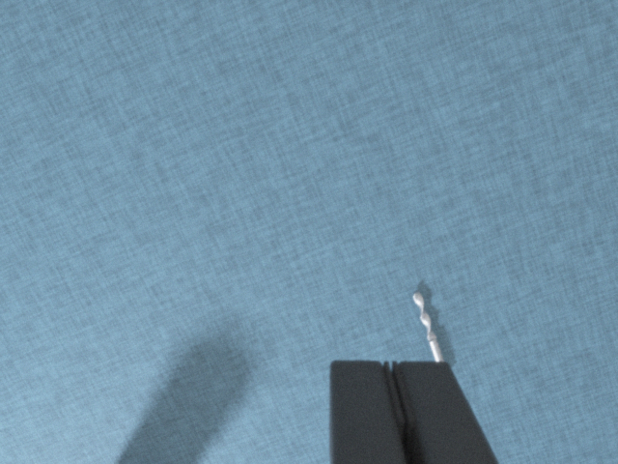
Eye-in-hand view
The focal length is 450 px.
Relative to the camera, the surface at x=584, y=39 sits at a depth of 0.232 metres.
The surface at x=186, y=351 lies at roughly 0.273 metres from the camera.
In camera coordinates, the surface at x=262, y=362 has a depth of 0.274 metres.
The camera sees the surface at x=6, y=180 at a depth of 0.253 metres.
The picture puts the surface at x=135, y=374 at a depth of 0.277 metres.
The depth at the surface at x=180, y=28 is 0.235 metres.
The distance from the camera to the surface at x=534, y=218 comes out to 0.252 metres.
